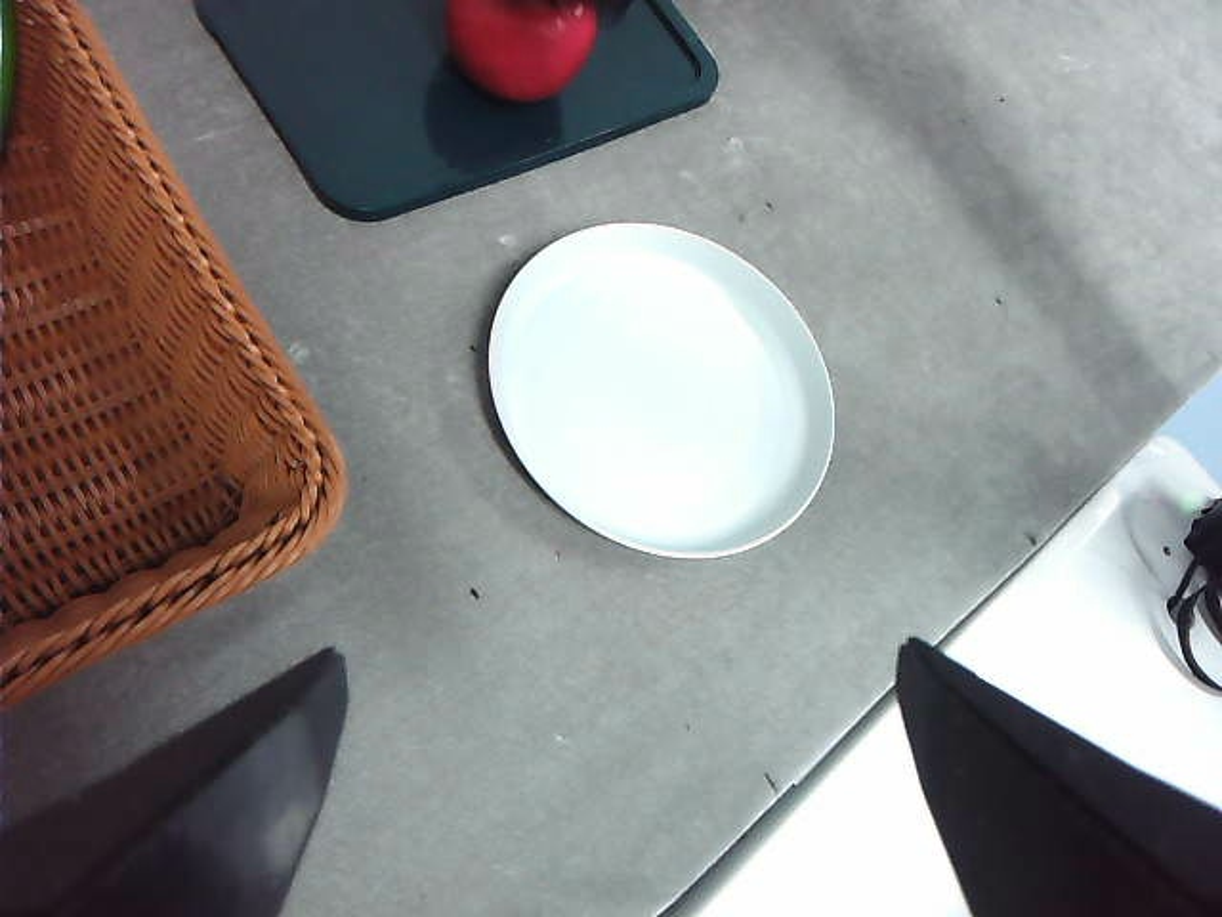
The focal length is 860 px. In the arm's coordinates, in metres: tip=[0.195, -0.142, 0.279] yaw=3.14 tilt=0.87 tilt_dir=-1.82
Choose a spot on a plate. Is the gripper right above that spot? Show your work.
Plate: pixel (659, 386)
Spot straight below the gripper: (450, 828)
Error right in the picture: about 0.089 m
Error up in the picture: about 0.213 m
Picture right, in the arm's axes = (cos(yaw), sin(yaw)) = (cos(3.14), sin(3.14)) = (-1.000, 0.002)
Picture up, in the arm's axes = (-sin(yaw), cos(yaw)) = (-0.002, -1.000)
Move = error right * picture right + error up * picture up = 0.089 * (-1.000, 0.002) + 0.213 * (-0.002, -1.000) = (-0.089, -0.213) m
Goal = tip + move = (0.195, -0.142) + (-0.089, -0.213) = (0.106, -0.355) m
Distance to move = sqrt((-0.089)^2 + (-0.213)^2) = 0.231 m
Lined up (within 0.02 m)? 0.231 >= 0.02, so no
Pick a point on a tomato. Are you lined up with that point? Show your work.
Tomato: pixel (518, 41)
Spot straight below the gripper: (450, 828)
Error right in the picture: about -0.004 m
Error up in the picture: about 0.370 m
Picture right, in the arm's axes = (cos(yaw), sin(yaw)) = (cos(3.14), sin(3.14)) = (-1.000, 0.002)
Picture up, in the arm's axes = (-sin(yaw), cos(yaw)) = (-0.002, -1.000)
Move = error right * picture right + error up * picture up = -0.004 * (-1.000, 0.002) + 0.370 * (-0.002, -1.000) = (0.003, -0.370) m
Goal = tip + move = (0.195, -0.142) + (0.003, -0.370) = (0.198, -0.512) m
Distance to move = sqrt(0.003^2 + (-0.370)^2) = 0.370 m
Lined up (within 0.02 m)? 0.370 >= 0.02, so no
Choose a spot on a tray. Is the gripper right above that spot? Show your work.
Tray: pixel (363, 117)
Spot straight below the gripper: (450, 828)
Error right in the picture: about -0.077 m
Error up in the picture: about 0.340 m
Picture right, in the arm's axes = (cos(yaw), sin(yaw)) = (cos(3.14), sin(3.14)) = (-1.000, 0.002)
Picture up, in the arm's axes = (-sin(yaw), cos(yaw)) = (-0.002, -1.000)
Move = error right * picture right + error up * picture up = -0.077 * (-1.000, 0.002) + 0.340 * (-0.002, -1.000) = (0.076, -0.340) m
Goal = tip + move = (0.195, -0.142) + (0.076, -0.340) = (0.271, -0.482) m
Distance to move = sqrt(0.076^2 + (-0.340)^2) = 0.348 m
Lined up (within 0.02 m)? 0.348 >= 0.02, so no
